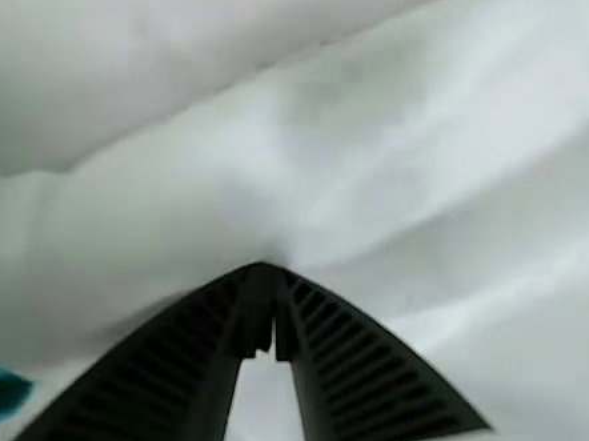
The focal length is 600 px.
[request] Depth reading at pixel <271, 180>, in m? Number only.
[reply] 0.136
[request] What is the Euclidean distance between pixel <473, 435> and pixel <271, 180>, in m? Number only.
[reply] 0.067
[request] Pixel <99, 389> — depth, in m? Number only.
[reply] 0.109
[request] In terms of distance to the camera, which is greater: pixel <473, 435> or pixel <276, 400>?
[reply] pixel <276, 400>
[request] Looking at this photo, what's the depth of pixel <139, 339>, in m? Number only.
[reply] 0.121
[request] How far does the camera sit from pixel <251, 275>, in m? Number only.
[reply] 0.144
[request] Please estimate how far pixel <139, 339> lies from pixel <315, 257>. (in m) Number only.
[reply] 0.049
